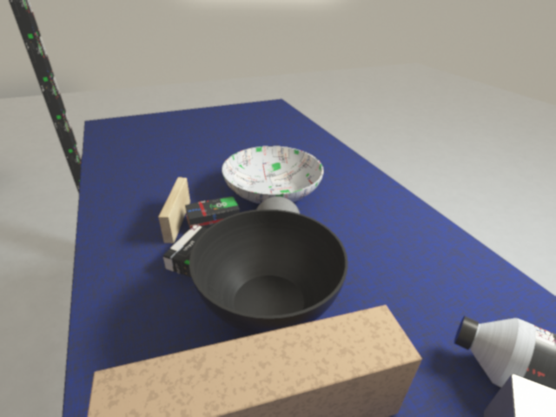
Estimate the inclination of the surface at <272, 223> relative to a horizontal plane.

75°

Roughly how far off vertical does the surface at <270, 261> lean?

40°

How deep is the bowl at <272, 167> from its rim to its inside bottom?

4.6cm

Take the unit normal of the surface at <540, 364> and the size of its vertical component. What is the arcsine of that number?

49°

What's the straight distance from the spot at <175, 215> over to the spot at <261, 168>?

21.3cm

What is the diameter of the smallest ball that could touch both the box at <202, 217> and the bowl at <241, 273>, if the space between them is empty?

9.1cm

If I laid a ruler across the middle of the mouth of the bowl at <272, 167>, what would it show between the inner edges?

16.8cm

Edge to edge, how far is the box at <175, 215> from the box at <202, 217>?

0.6cm

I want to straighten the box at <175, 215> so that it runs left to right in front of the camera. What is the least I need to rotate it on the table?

90°

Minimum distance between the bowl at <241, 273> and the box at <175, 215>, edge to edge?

9.9cm

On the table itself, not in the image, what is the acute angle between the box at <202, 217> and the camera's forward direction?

68°

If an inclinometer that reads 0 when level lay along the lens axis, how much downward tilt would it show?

35°

